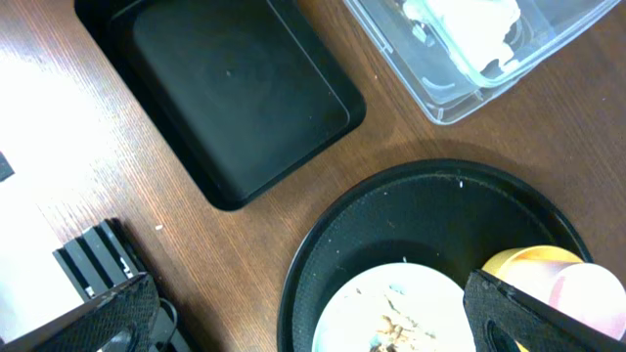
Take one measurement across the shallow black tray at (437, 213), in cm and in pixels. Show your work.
Actual size ≈ 30.6 cm
Opposite edges: (286, 280), (544, 197)
Size in pixels = √((544 - 286)² + (280 - 197)²) = 271 px
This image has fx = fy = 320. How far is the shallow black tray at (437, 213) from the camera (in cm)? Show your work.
Distance from the camera = focal length × actual size / size in pixels = 320 × 30.6 / 271 = 36.1 cm
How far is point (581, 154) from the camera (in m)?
0.387
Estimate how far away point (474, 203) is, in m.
0.369
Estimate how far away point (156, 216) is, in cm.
34.5
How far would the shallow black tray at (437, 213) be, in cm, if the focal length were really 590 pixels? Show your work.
Distance from the camera = focal length × actual size / size in pixels = 590 × 30.6 / 271 = 66.6 cm
